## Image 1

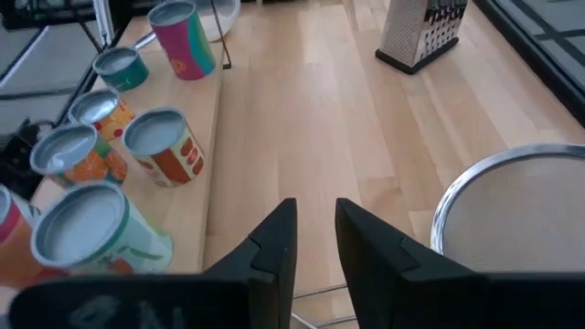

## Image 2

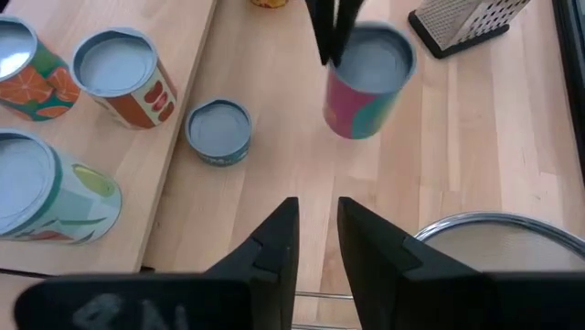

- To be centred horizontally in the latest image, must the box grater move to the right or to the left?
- Left
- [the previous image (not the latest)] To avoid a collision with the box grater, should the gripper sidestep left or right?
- Left
